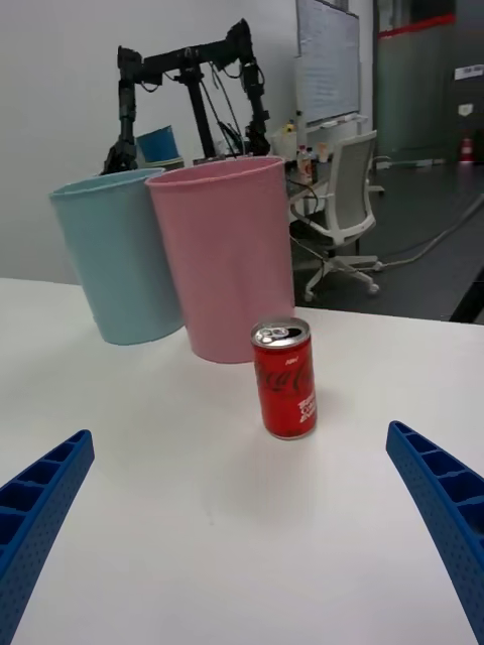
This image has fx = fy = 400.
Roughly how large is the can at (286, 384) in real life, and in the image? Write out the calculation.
True size ≈ 11.1 cm
Edge pixels: (279, 320), (292, 439)
Size in pixels = √((292 − 279)² + (439 − 320)²) = 120 px
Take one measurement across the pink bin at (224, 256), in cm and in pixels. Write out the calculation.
True size ≈ 14.4 cm
Edge pixels: (171, 275), (289, 248)
Size in pixels = √((289 − 171)² + (275 − 248)²) = 121 px
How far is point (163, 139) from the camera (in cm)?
196.9
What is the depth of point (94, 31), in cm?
178.1
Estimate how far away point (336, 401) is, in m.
0.405
